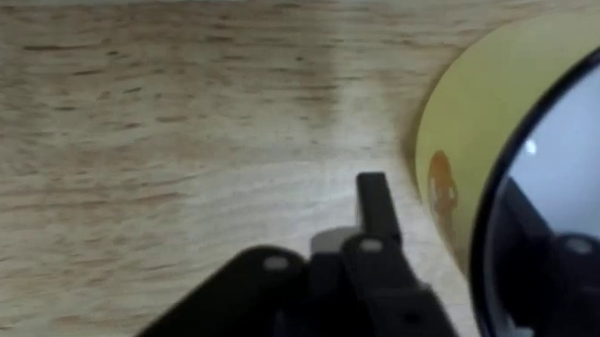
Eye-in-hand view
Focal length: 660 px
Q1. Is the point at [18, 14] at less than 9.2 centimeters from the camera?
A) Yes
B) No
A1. B) No

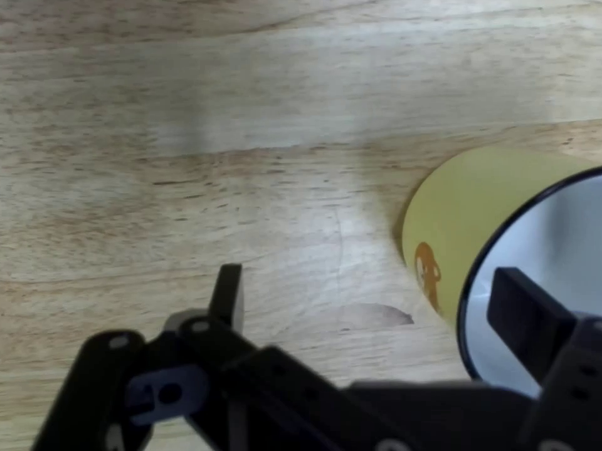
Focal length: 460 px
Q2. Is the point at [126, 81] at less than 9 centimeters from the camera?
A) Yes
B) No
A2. B) No

